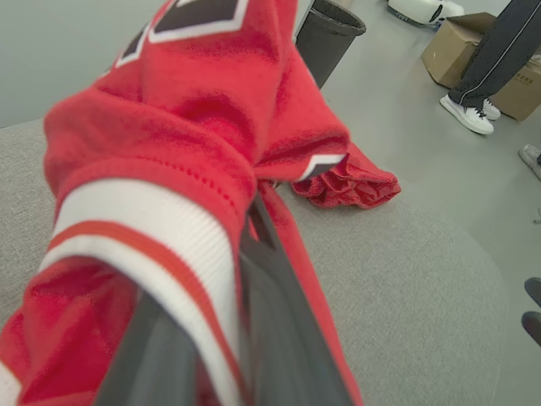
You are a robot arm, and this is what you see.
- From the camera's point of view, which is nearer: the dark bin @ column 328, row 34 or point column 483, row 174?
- the dark bin @ column 328, row 34
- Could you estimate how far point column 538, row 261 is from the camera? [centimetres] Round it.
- ~146 centimetres
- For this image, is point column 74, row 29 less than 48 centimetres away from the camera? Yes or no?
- no
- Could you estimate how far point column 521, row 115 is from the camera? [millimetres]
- ~2435 millimetres
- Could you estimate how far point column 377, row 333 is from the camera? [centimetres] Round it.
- ~36 centimetres
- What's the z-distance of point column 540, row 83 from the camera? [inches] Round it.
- ~90 inches
